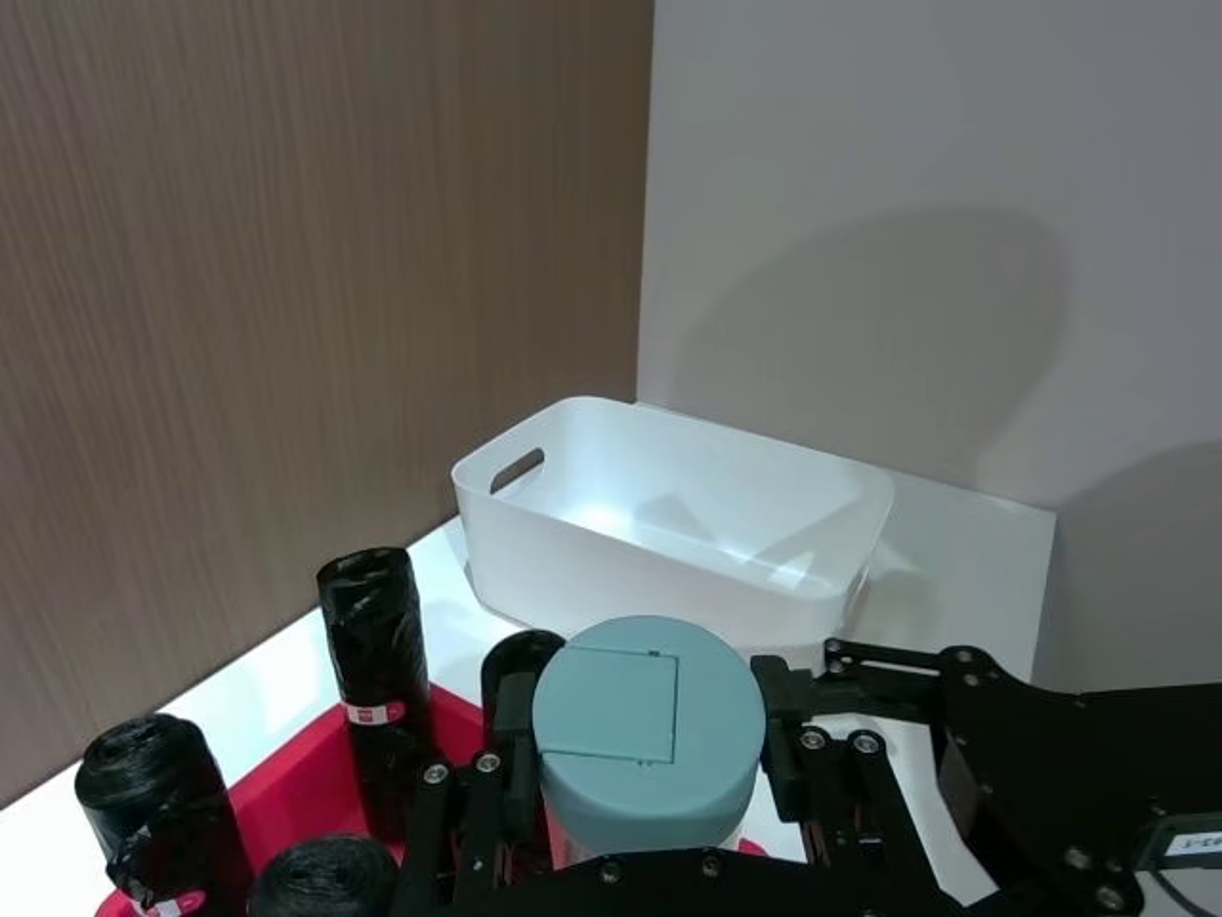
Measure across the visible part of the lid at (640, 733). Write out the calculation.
Actual size ≈ 4.9 cm
Edges: (535, 740), (764, 727)
Apparent size = √((764 − 535)² + (740 − 727)²) = 229 px
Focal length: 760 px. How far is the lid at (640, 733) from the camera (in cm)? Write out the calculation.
Depth = focal length × actual size / apparent size = 760 × 4.9 / 229 = 16.3 cm
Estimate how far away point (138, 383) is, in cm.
43.7
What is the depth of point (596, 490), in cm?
71.9
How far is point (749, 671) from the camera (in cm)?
17.1
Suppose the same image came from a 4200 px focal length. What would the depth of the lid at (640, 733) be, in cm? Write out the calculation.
Depth = focal length × actual size / apparent size = 4200 × 4.9 / 229 = 89.9 cm
